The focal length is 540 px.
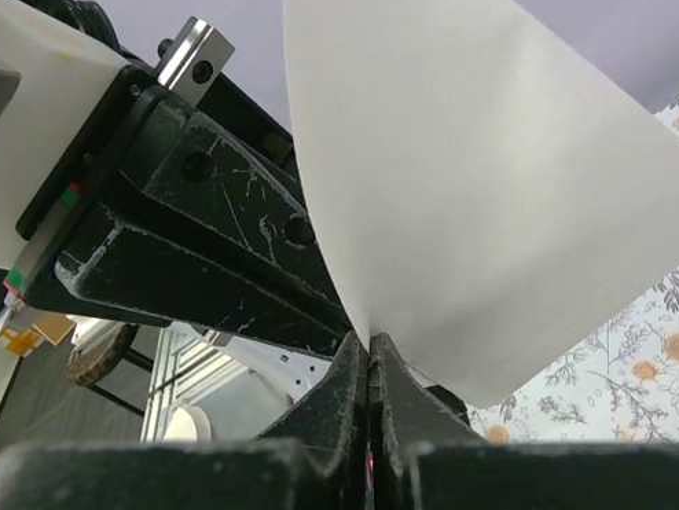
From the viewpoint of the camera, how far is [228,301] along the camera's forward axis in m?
0.147

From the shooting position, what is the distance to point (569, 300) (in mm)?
151

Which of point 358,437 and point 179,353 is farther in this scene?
point 179,353

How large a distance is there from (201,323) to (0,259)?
0.166ft

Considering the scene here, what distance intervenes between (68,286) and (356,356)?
0.070m

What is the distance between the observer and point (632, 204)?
0.449 ft

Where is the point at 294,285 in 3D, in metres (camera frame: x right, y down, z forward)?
(-0.013, 0.009, 0.155)

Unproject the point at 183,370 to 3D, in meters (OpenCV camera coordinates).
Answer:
(-0.301, 0.224, 1.054)

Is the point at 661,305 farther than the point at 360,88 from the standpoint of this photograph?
Yes

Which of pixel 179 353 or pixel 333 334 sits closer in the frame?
pixel 333 334

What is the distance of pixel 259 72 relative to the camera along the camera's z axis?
0.653m

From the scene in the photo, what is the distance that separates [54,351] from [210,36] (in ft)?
14.774

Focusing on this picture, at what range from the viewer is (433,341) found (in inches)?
6.21

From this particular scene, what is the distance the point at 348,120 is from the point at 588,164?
0.208ft

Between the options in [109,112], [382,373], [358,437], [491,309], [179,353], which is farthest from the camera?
[179,353]

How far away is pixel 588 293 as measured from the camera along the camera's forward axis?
0.148 metres

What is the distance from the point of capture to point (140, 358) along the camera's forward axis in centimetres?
185.9

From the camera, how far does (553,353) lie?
0.516ft

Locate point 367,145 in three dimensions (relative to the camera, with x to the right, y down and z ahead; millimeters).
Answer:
(7, -28, 139)

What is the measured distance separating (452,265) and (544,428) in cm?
44.5

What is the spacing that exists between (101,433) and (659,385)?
296.1cm

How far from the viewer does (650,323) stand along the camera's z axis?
1.687 feet

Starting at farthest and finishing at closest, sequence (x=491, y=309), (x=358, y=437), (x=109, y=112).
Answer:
(x=491, y=309) > (x=109, y=112) > (x=358, y=437)
